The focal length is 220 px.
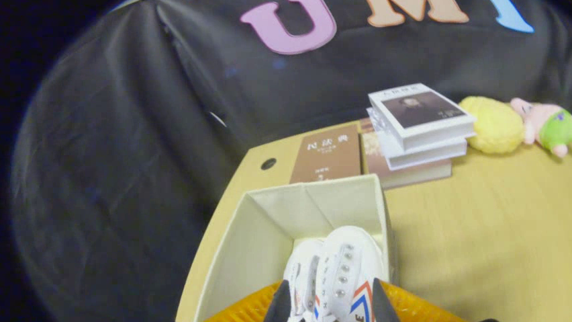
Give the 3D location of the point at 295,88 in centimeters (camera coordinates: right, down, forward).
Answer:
(2.1, -32.4, 81.9)

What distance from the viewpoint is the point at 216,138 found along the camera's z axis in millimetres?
906

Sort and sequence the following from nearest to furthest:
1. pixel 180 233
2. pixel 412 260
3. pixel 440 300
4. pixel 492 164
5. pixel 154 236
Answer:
pixel 440 300 → pixel 412 260 → pixel 492 164 → pixel 154 236 → pixel 180 233

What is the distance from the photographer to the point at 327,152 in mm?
542

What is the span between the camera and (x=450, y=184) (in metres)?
0.337

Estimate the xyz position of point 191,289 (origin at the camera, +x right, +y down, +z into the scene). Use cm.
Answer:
(-28.6, 37.0, 46.7)

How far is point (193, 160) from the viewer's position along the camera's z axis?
0.822 metres

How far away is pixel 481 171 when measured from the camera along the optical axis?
31.9 centimetres

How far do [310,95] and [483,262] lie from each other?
80.5 cm

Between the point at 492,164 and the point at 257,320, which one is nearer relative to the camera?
the point at 257,320

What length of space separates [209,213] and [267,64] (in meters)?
0.678

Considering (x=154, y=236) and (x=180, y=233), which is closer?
(x=154, y=236)

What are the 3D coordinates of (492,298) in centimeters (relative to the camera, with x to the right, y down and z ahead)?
(28.2, 21.0, 14.2)

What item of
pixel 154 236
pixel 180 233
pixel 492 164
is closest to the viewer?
pixel 492 164

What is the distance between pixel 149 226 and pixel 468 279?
821mm

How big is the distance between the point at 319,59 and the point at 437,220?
0.700 m

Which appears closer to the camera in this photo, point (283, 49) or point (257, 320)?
point (257, 320)

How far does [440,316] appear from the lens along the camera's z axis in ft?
0.191

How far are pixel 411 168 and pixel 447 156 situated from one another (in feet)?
0.263

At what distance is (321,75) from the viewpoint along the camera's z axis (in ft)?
2.484

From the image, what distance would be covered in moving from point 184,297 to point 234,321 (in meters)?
0.575

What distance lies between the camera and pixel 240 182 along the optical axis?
2.318 ft

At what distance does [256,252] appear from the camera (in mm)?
304
